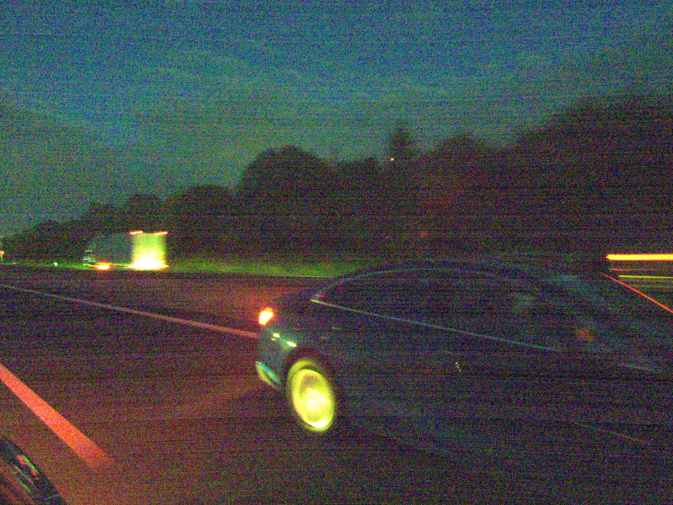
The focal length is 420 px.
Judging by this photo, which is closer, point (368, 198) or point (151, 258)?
point (368, 198)

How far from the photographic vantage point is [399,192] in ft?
122

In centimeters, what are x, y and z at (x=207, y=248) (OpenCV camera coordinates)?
(-1777, -55, 5885)

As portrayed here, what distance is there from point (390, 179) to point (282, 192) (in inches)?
587

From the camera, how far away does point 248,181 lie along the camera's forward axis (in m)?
63.2

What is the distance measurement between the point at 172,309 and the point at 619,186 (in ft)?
80.8

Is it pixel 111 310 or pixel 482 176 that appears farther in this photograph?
pixel 482 176

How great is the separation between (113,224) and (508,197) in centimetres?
7321

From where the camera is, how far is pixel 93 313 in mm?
11773

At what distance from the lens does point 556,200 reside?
29.3 meters

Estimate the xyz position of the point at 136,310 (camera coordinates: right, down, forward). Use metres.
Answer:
(-5.70, 1.60, 12.23)

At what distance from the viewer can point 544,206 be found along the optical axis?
2838cm

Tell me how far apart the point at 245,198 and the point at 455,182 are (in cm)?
3610

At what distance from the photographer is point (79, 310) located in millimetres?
12343

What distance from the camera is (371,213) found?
3853 cm

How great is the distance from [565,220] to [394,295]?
27177 mm

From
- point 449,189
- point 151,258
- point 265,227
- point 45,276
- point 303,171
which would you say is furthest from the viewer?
point 303,171

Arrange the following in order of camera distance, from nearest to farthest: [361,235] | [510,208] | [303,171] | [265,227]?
[510,208] < [361,235] < [265,227] < [303,171]

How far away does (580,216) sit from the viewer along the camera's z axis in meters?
27.5

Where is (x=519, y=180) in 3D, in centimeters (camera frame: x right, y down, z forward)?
(1295, -494, 2915)

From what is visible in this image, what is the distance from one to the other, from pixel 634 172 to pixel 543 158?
5296mm

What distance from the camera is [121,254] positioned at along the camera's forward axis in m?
46.2

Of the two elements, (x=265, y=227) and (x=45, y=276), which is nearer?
(x=45, y=276)
